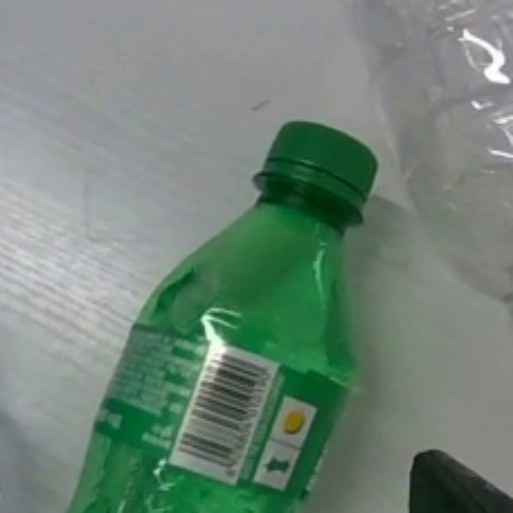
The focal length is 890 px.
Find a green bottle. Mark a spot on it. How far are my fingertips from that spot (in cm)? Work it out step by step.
Where the fingertips would meet: at (197, 469), depth ≈ 14.9 cm
Green bottle: at (223, 401), depth ≈ 20.9 cm
Forward = object depth - fingertip depth = 20.9 - 14.9 = 6.0 cm
Right of the fingertips ≈ 0.4 cm
Down from the fingertips ≈ -0.8 cm
Distance = √(forward² + right² + down²) = √(6.0² + 0.4² + (-0.8)²) = 6.1 cm
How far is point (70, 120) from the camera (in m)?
0.280
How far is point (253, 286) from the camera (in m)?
0.221
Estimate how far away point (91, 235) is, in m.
0.276
